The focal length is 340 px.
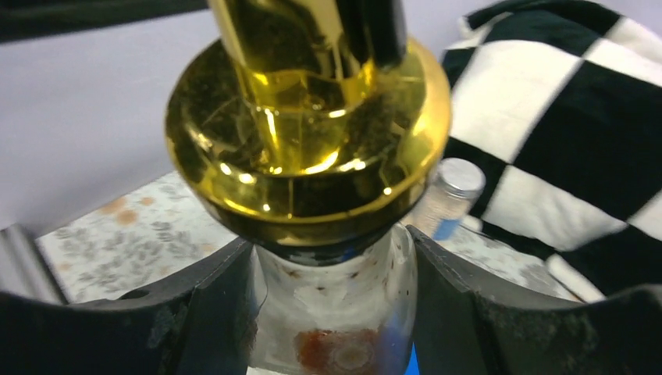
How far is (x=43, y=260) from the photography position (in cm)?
45.3

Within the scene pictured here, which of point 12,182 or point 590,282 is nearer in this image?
point 12,182

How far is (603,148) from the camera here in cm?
40.0

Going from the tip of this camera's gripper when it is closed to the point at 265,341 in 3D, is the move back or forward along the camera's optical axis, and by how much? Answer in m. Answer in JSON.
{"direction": "back", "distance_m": 0.033}

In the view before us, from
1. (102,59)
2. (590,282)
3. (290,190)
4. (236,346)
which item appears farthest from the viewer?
(590,282)

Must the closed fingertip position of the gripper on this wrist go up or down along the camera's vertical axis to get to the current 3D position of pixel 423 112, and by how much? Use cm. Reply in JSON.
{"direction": "up", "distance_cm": 3.4}

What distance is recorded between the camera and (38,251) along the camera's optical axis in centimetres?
46.2

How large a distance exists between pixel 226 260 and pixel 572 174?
1.506ft

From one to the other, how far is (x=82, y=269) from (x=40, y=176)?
0.482 feet

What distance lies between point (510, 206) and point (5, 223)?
2.345 ft

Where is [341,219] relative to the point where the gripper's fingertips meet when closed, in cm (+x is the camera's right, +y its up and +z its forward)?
(0.2, 1.3, -8.4)

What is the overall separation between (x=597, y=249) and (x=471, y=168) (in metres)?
0.207

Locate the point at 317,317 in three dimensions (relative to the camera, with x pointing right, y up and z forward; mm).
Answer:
(-5, -41, 109)

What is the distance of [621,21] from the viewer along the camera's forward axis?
1.517ft

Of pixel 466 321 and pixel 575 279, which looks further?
pixel 575 279

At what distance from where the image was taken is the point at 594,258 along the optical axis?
45.8cm

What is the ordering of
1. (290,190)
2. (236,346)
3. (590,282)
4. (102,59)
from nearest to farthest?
(290,190)
(236,346)
(102,59)
(590,282)

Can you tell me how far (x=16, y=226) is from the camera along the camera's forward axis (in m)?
0.479

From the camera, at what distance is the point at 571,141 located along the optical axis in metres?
0.415

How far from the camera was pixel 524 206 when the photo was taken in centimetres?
46.5

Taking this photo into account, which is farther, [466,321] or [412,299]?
[412,299]

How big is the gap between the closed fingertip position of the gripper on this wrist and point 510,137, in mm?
394

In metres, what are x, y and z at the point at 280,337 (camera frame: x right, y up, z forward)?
(-0.018, -0.050, 0.115)

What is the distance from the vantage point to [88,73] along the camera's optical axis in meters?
0.434

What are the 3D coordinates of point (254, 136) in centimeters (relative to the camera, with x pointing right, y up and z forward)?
(-1.6, 1.1, 6.6)

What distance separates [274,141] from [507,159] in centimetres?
46.2

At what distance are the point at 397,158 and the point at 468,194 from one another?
377mm
